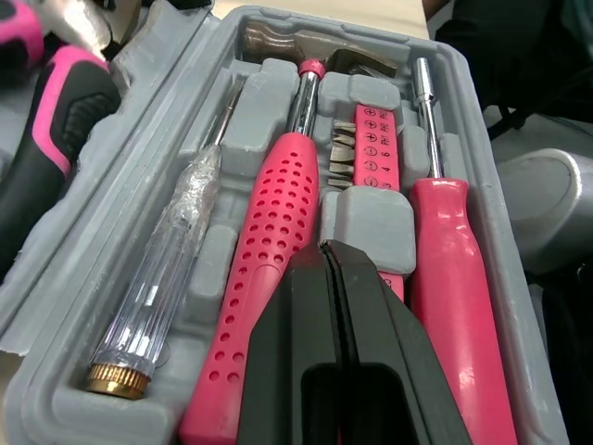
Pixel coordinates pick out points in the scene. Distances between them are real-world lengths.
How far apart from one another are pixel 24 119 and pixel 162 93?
45 mm

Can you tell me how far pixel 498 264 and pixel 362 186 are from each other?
0.163ft

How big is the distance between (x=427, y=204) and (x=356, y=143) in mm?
36

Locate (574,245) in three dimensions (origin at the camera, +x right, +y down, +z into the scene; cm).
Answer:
(19.6, 1.5, 24.6)

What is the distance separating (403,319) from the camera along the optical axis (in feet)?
0.212

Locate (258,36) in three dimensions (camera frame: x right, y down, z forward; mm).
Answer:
(-17, -89, 169)

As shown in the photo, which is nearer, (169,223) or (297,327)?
(297,327)

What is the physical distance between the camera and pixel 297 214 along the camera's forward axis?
4.29 inches

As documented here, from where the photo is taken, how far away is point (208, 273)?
0.096 metres

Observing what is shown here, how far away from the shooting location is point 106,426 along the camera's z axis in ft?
0.231

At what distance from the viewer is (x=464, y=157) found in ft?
0.475

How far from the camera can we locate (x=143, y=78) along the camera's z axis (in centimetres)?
13.3

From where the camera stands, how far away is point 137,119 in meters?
0.120

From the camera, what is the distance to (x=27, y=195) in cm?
9.6

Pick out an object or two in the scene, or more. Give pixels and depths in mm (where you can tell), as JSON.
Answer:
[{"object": "clear screwdriver", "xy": [153, 298]}, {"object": "pink screwdriver", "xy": [455, 278], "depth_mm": 101}, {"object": "pink hammer", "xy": [269, 249], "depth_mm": 100}]

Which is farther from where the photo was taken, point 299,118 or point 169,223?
point 299,118

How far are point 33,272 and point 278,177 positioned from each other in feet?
0.229

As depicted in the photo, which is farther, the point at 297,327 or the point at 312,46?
the point at 312,46
